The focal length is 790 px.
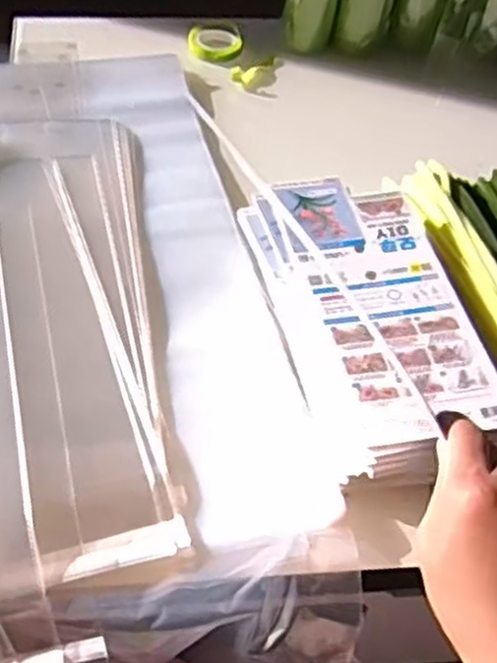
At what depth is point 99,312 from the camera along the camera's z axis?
626mm

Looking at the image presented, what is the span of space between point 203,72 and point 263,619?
0.659 metres

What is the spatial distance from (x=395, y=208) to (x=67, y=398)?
0.315 metres

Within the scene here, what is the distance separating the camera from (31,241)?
0.684m

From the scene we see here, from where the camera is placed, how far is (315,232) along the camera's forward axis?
2.167 ft

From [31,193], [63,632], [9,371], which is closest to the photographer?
[63,632]

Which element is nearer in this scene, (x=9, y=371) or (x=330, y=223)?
(x=9, y=371)

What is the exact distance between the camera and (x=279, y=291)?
63.4 centimetres

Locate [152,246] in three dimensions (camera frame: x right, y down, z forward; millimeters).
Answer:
(-87, -75, 713)

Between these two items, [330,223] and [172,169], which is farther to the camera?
[172,169]

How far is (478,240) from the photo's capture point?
683 mm

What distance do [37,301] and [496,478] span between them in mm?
400

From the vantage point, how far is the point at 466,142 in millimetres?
918

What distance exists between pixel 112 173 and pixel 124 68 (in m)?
0.195

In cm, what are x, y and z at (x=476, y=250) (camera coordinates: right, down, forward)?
(18.7, -6.5, 67.5)

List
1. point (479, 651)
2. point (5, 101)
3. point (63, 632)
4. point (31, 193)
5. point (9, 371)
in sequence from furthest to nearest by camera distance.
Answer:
point (5, 101), point (31, 193), point (9, 371), point (63, 632), point (479, 651)

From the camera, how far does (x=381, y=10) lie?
3.233 ft

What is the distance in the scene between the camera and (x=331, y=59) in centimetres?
102.0

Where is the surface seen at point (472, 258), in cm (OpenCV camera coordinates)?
(18.3, -5.8, 66.9)

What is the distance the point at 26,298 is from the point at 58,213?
0.379 ft

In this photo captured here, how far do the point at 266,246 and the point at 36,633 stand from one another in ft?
1.157

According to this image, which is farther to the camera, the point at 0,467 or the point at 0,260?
the point at 0,260

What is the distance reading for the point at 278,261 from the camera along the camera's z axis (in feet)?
2.119
